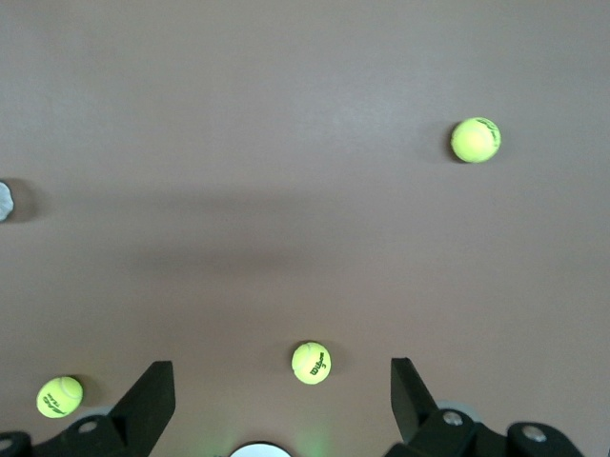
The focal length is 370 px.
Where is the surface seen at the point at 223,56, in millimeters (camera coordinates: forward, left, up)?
(564, 129, 267)

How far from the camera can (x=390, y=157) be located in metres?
0.597

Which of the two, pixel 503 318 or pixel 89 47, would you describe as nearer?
pixel 89 47

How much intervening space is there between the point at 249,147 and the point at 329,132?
0.131m

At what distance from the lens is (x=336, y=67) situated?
1.854ft

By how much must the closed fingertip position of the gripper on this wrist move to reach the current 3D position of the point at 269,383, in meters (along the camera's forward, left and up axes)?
(0.536, 0.062, -0.232)

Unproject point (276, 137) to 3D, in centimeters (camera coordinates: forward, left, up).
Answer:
(59.2, 4.9, 14.8)

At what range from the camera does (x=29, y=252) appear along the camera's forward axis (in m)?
0.644

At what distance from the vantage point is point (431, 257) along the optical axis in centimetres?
63.6

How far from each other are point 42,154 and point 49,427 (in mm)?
541

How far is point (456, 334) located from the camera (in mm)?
670

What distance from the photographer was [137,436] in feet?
0.393

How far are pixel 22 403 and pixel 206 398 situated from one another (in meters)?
0.363

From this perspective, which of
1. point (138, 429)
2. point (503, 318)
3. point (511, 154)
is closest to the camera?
point (138, 429)

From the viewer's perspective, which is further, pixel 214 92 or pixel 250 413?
pixel 250 413

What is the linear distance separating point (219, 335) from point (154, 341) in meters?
0.123

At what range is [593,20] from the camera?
54.4 centimetres

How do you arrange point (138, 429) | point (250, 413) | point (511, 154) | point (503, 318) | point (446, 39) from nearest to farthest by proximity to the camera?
point (138, 429)
point (446, 39)
point (511, 154)
point (503, 318)
point (250, 413)

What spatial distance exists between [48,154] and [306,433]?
0.689 meters

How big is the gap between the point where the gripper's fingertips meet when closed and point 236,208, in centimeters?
47.9

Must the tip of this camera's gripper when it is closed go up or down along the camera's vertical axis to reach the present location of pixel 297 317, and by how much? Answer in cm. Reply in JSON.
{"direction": "down", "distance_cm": 9.8}

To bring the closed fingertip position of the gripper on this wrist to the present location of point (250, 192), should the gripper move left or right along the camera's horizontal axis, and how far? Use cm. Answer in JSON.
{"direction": "left", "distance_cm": 8.4}

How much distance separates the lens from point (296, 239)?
0.632 metres

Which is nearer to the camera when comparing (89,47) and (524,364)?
(89,47)

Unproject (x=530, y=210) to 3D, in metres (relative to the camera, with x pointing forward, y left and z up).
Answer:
(0.614, -0.374, 0.032)

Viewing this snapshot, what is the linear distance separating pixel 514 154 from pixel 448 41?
0.681 ft

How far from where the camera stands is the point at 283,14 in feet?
1.798
